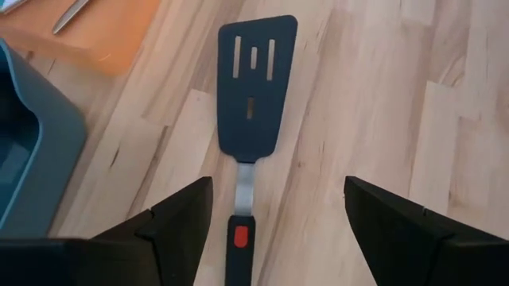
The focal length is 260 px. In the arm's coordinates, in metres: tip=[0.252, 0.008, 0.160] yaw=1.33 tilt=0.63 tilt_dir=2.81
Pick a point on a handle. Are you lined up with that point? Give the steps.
Handle: at (241, 223)
Going straight down, the gripper lands at: (256, 207)
Error right in the picture ≈ -0.016 m
Error up in the picture ≈ -0.016 m
Picture right, in the arm's axes = (cos(yaw), sin(yaw)) = (cos(1.33), sin(1.33)) = (0.238, 0.971)
Picture up, in the arm's axes = (-sin(yaw), cos(yaw)) = (-0.971, 0.238)
Move = error right × picture right + error up × picture up = -0.016 × (0.238, 0.971) + (-0.016) × (-0.971, 0.238) = (0.012, -0.019) m
Goal = tip + move = (0.252, 0.008) + (0.012, -0.019) = (0.264, -0.011) m
Length of the move = √(0.012² + (-0.019)²) = 0.022 m
Lined up (within 0.02 m)? 0.022 ≥ 0.02, so no
